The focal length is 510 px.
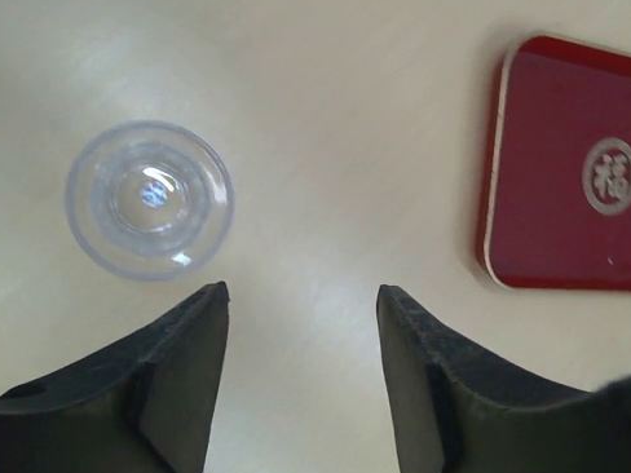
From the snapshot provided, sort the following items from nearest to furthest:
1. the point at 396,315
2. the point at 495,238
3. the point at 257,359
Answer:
the point at 396,315
the point at 257,359
the point at 495,238

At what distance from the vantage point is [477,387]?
7.3cm

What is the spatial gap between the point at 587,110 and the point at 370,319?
0.707 ft

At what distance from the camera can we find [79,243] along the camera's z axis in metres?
0.254

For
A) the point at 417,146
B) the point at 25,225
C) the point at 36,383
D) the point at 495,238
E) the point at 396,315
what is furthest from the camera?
the point at 495,238

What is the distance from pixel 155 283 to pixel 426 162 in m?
0.176

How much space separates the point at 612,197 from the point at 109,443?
15.39 inches

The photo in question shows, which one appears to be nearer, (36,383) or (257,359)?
(36,383)

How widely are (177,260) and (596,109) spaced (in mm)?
305

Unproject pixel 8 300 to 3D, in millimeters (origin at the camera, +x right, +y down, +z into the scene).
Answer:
(-150, 31, 247)

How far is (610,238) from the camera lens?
0.371m

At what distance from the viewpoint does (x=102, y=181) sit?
256 millimetres

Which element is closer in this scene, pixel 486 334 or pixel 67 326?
pixel 67 326

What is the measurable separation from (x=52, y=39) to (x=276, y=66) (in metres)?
0.111

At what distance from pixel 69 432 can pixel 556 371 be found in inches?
14.88

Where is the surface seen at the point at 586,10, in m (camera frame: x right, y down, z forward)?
(0.189, -0.157, 0.348)

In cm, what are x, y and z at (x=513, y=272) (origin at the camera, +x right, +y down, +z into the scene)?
(13.5, 2.4, 34.2)

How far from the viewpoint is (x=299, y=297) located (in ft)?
0.972

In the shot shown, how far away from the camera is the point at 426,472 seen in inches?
3.63

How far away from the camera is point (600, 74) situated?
1.162 feet

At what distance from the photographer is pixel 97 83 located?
0.825 feet

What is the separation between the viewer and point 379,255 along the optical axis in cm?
31.1

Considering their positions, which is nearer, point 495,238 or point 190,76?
point 190,76
